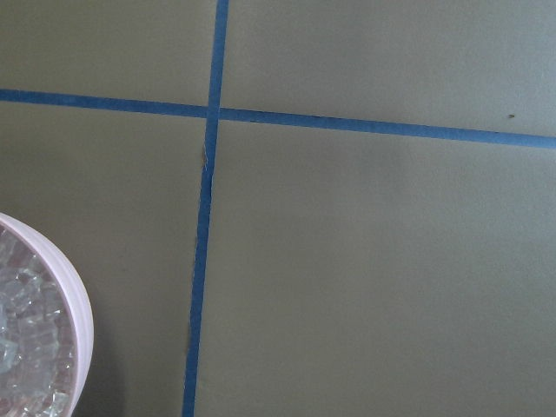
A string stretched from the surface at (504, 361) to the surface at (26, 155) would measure 0.448 metres.
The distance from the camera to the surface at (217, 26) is 0.343 metres.
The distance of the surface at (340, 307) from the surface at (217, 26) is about 0.263 metres.
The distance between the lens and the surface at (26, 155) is 0.336 metres.
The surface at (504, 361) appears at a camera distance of 0.352 metres.
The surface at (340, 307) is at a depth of 0.346 metres.
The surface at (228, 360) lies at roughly 0.342 metres from the camera.
